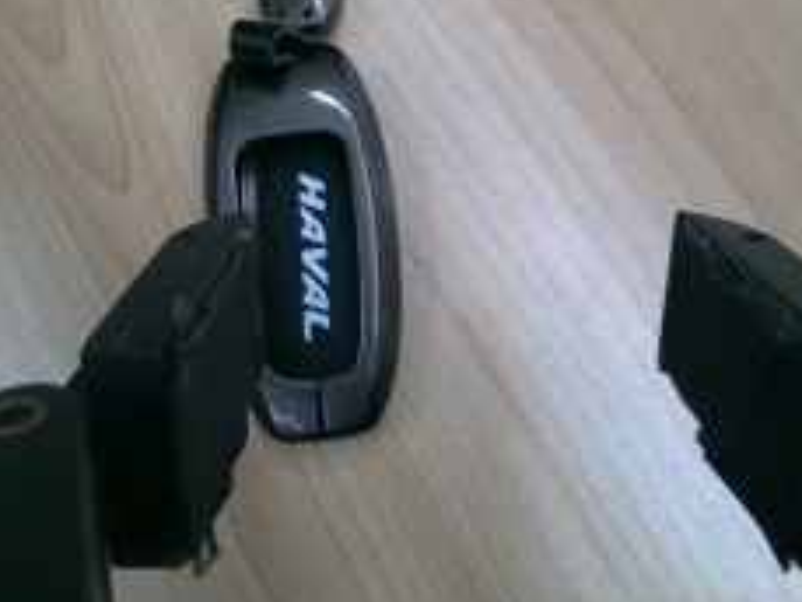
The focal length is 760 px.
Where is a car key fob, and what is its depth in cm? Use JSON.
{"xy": [299, 162], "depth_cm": 17.1}
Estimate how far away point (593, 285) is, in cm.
17.8
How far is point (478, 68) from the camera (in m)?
0.191
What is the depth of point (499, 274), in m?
0.179
